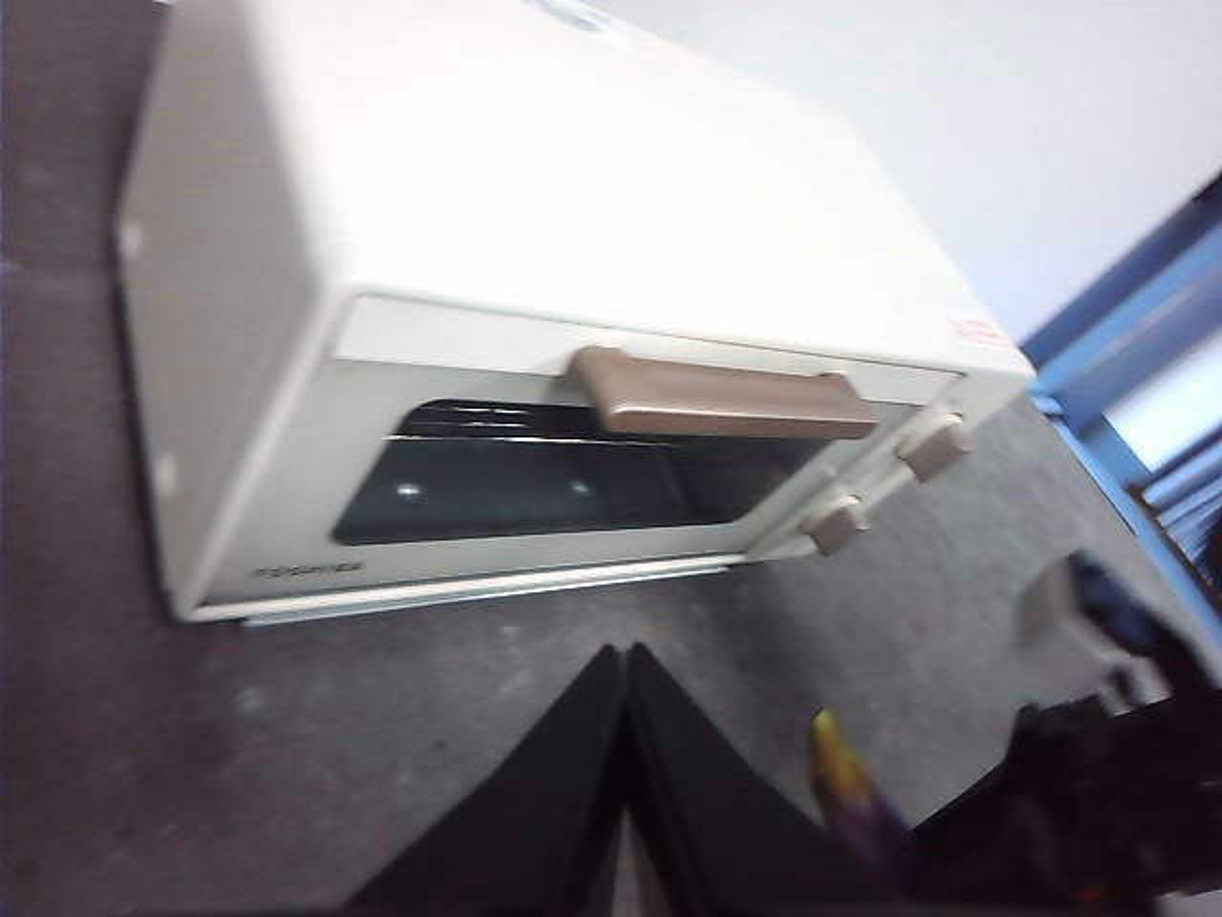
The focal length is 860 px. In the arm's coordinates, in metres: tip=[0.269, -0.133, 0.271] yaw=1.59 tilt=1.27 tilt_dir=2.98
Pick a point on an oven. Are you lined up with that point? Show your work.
Oven: at (478, 287)
Going straight down, the gripper lands: below the picture
Error right in the picture ≈ -0.028 m
Error up in the picture ≈ 0.133 m
Picture right, in the arm's axes = (cos(yaw), sin(yaw)) = (cos(1.59), sin(1.59)) = (-0.019, 1.000)
Picture up, in the arm's axes = (-sin(yaw), cos(yaw)) = (-1.000, -0.019)
Move = error right * picture right + error up * picture up = -0.028 * (-0.019, 1.000) + 0.133 * (-1.000, -0.019) = (-0.132, -0.031) m
Target = tip + move = (0.269, -0.133) + (-0.132, -0.031) = (0.137, -0.164) m
Distance to move = sqrt((-0.132)^2 + (-0.031)^2) = 0.136 m
Lined up (within 0.02 m)? 0.136 >= 0.02, so no
